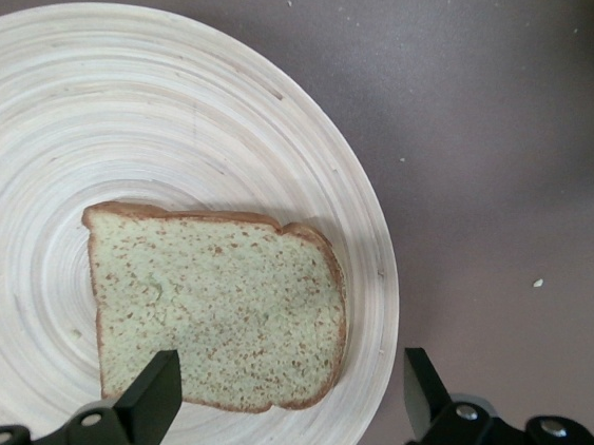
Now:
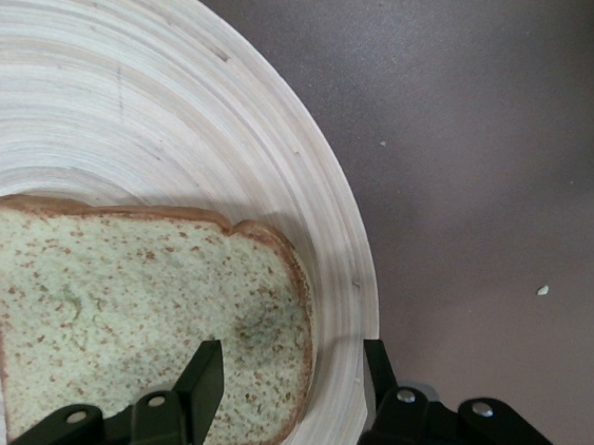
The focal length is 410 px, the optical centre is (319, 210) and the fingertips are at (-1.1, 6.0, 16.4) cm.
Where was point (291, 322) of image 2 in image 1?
[330, 303]
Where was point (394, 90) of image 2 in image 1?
[411, 115]
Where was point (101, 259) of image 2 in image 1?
[179, 253]
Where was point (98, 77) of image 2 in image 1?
[178, 110]
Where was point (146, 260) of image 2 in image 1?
[215, 254]
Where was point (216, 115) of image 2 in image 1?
[271, 140]
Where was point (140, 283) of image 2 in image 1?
[210, 271]
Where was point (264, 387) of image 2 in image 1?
[307, 355]
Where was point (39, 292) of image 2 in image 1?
[130, 278]
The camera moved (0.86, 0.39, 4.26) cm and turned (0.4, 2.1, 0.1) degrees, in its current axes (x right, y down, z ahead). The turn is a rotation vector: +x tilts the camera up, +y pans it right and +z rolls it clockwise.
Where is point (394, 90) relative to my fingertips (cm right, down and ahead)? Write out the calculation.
Same point in image 1: (411, 115)
Lens distortion: small
With the camera's turn undone = (411, 115) rotated by (-0.4, -2.1, -0.1) degrees = (395, 119)
Shift in y = 119 - 90 = 29 px
Pixels from centre = 119 - 210 = -91 px
Depth = (focal length * move down - pixels from centre * move ahead) / shift = (410 * 0.39 - (-91) * 4.26) / 29 = (159.9 - (-387.66)) / 29 = 547.56 / 29 = 18.9 cm
Right of the camera = (x - centre x) * depth / focal length = (394 - 319) * 18.9 / 410 = 3.5 cm
Down from the camera = (y - centre y) * depth / focal length = (90 - 210) * 18.9 / 410 = -5.5 cm
From the fingertips = (right, down, depth) - fingertips = (3.5, -5.5, 18.9) - (-1.1, 6.0, 16.4) = (4.6, -11.5, 2.5) cm
Between the fingers? no
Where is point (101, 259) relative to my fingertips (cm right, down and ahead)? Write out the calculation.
Same point in image 1: (179, 253)
Lens distortion: small
With the camera's turn undone = (179, 253) rotated by (-0.4, -2.1, -0.1) degrees = (162, 257)
Shift in x = 162 - 101 = 61 px
Pixels from centre = 162 - 319 = -157 px
Depth = (focal length * move right - pixels from centre * move ahead) / shift = (410 * 0.86 - (-157) * 4.26) / 61 = (352.6 - (-668.82)) / 61 = 1021.42 / 61 = 16.7 cm
Right of the camera = (x - centre x) * depth / focal length = (101 - 319) * 16.7 / 410 = -8.9 cm
Down from the camera = (y - centre y) * depth / focal length = (259 - 210) * 16.7 / 410 = 2.0 cm
From the fingertips = (right, down, depth) - fingertips = (-8.9, 2.0, 16.7) - (-1.1, 6.0, 16.4) = (-7.8, -4.0, 0.3) cm
Between the fingers? no
